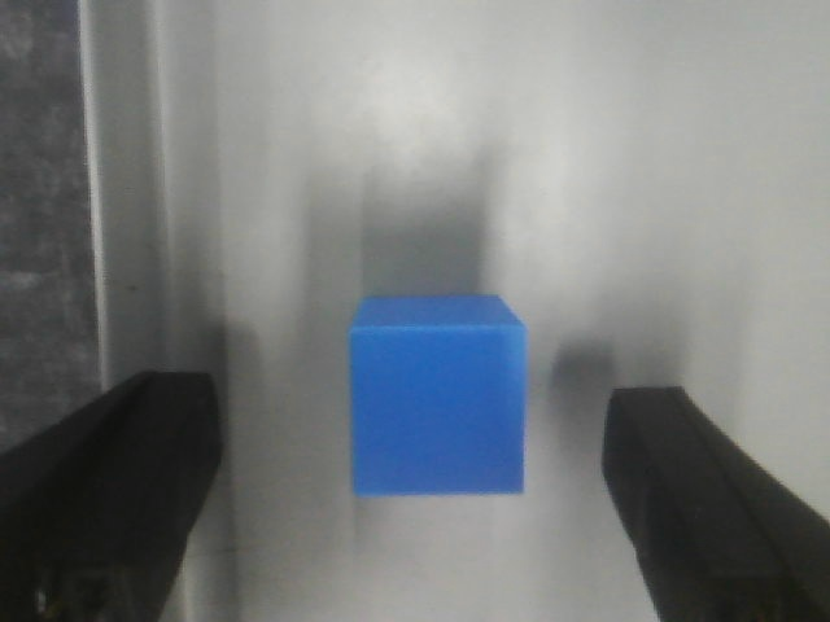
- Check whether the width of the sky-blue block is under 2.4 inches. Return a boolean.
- True
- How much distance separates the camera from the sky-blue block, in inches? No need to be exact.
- Around 5 inches
